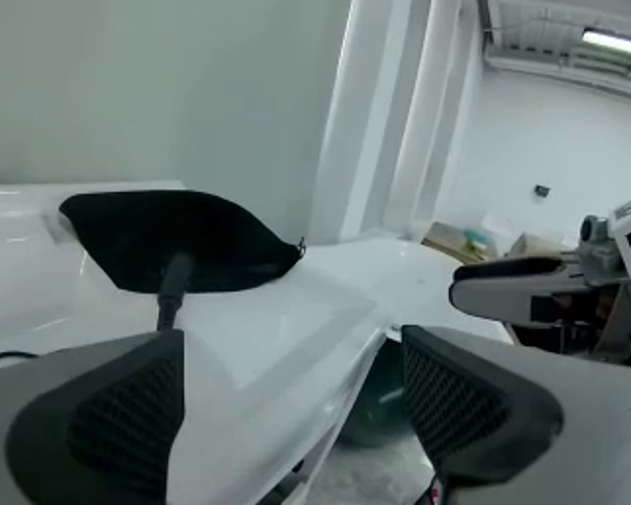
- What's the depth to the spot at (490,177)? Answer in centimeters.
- The depth is 355.1 centimeters.
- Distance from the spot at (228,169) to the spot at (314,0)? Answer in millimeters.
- Just about 713 millimeters.
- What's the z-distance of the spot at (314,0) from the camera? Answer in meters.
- That's 0.836 meters.
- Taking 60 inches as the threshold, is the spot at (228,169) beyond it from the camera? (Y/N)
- N
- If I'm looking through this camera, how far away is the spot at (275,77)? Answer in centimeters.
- 85.6 centimeters from the camera.
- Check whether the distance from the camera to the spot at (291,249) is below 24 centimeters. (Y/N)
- N
